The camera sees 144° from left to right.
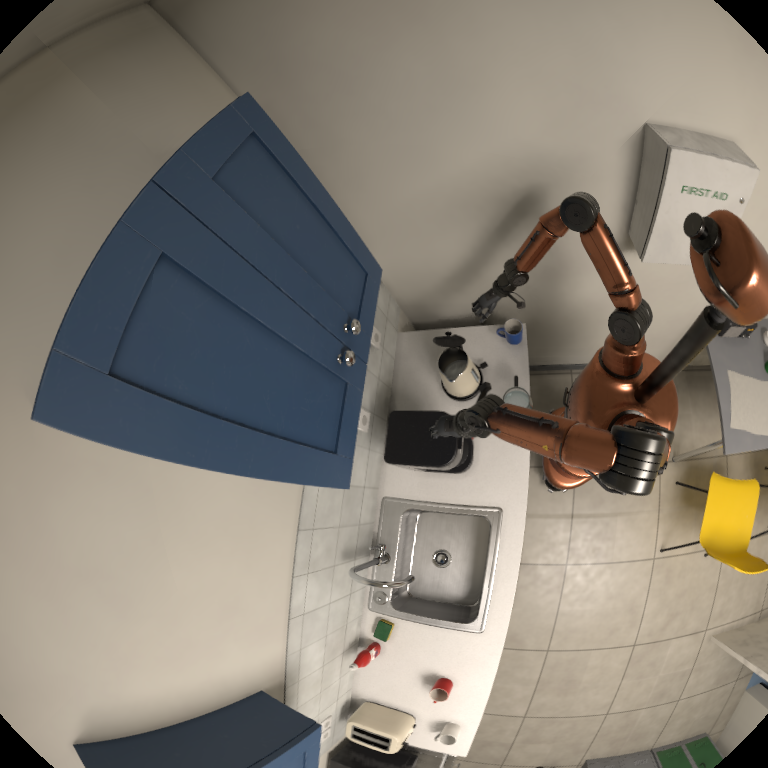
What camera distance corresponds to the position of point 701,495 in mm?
1164

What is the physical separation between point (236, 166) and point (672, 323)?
200.2 centimetres

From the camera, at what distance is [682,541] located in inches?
44.59

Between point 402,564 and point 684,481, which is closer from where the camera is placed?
point 402,564

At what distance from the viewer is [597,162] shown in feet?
1.880

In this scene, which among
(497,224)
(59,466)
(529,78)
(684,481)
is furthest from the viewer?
(684,481)

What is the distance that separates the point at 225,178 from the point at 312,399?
0.414m

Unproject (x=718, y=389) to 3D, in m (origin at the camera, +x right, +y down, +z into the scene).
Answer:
(1.649, 0.027, 0.848)

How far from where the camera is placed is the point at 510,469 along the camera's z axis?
1.072 m

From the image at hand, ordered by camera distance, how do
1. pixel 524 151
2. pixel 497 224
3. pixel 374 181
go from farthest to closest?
pixel 497 224 → pixel 374 181 → pixel 524 151

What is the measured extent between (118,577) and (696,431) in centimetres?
285.7

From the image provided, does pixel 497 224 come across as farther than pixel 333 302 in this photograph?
Yes

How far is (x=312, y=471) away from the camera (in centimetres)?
53.3

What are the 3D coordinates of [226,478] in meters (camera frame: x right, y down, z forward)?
(-0.348, 0.209, 0.590)

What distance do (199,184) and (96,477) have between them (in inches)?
18.91

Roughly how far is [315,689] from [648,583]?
6.738 feet

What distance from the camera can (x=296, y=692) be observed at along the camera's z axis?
629 mm

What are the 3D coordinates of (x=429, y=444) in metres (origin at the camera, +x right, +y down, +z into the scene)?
(0.140, 0.186, 0.921)

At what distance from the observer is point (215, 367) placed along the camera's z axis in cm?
36.3

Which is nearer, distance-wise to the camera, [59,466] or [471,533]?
[59,466]

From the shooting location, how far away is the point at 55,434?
0.266m

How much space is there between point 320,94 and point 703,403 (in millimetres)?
2772

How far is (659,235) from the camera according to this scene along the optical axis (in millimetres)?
587
